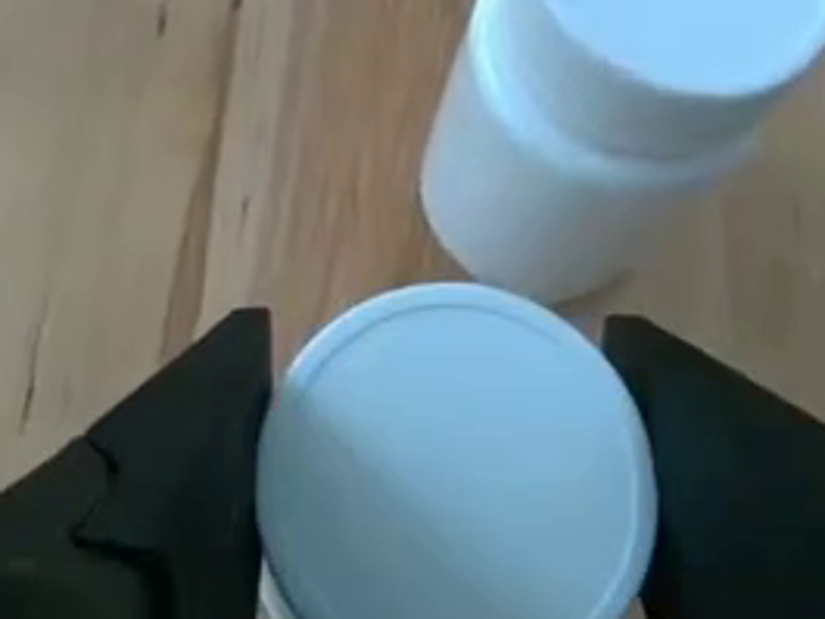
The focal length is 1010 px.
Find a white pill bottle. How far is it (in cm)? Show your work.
Pixel: (456, 493)
Endpoints: (256, 494), (655, 494)
Apparent span = 655 - 256 = 399 px
True span ≈ 3.4 cm
Depth = focal length * true span / apparent span = 1010 * 3.4 / 399 = 8.6 cm
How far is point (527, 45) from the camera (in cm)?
11.5
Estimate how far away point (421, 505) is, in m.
0.086
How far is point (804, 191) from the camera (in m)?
0.179
